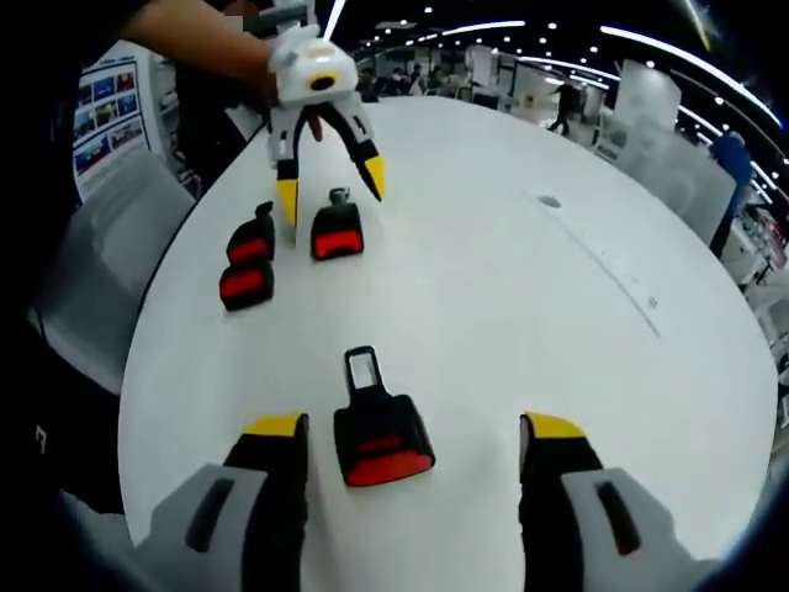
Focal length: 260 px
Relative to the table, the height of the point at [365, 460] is 0.029 m.
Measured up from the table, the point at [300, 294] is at 0.000 m.
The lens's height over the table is 0.160 m.
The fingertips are 0.024 m off the table.
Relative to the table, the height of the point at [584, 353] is 0.000 m.
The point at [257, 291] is 0.018 m above the table.
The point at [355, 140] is 0.094 m above the table.
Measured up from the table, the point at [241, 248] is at 0.030 m.
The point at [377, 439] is 0.029 m above the table.
